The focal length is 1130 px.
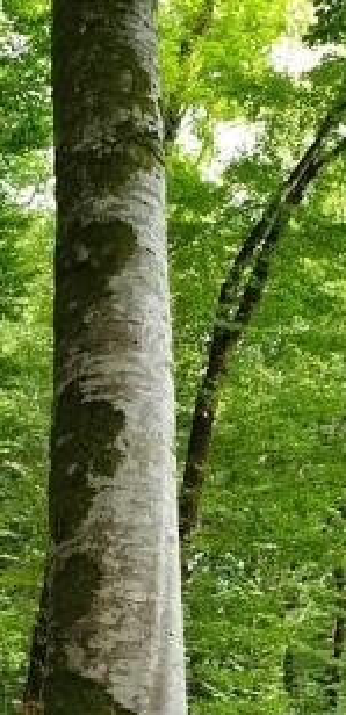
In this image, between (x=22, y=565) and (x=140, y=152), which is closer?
(x=140, y=152)

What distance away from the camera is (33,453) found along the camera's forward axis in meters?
16.7

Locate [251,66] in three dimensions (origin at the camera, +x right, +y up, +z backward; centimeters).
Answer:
(74, 276, -1144)

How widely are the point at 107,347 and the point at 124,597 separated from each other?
1002 millimetres

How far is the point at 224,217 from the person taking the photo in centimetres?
1067

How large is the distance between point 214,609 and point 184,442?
12.1ft

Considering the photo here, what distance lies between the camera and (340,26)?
8471 millimetres

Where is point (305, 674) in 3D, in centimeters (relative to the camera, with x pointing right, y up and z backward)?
(225, -535, -1867)

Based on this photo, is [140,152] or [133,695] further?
[140,152]

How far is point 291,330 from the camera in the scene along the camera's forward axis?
1206 centimetres

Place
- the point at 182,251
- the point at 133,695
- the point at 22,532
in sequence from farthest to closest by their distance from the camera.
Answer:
the point at 22,532 > the point at 182,251 > the point at 133,695

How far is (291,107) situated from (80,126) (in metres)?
6.35

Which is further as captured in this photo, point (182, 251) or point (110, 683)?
point (182, 251)

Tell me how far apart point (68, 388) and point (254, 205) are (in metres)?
6.52

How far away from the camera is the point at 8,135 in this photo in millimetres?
10328

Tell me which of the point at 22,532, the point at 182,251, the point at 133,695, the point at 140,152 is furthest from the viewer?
the point at 22,532

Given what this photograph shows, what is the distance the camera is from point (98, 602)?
406 cm

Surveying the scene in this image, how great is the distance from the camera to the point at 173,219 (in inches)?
416

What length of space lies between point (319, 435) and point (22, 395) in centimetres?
609

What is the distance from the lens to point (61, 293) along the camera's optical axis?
4.66 meters

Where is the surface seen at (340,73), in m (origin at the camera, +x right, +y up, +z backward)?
(1.45, 2.46, -10.49)

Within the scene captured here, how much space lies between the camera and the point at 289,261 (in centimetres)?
1048

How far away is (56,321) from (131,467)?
745 mm
